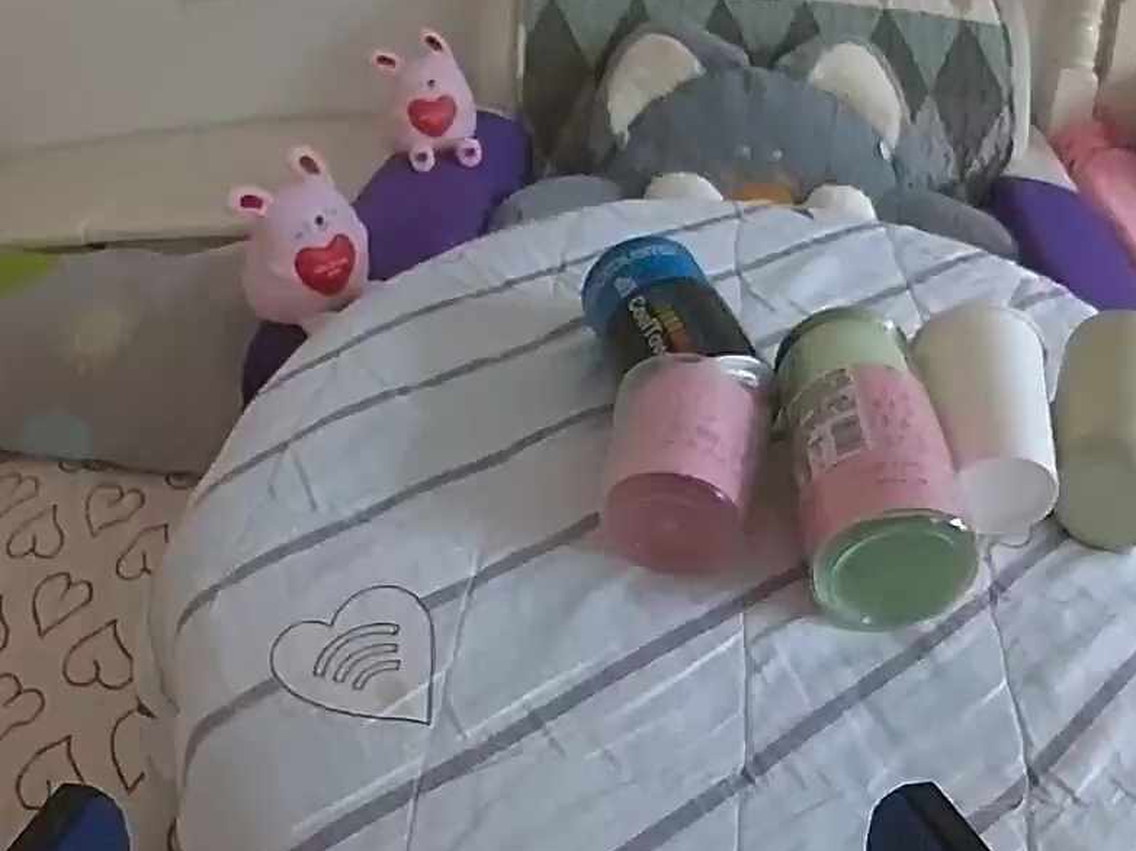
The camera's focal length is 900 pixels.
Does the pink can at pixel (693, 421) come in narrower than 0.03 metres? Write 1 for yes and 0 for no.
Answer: 0
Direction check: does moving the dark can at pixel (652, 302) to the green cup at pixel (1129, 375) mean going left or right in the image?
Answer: right
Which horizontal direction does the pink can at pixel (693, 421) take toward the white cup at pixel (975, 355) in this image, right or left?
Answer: right
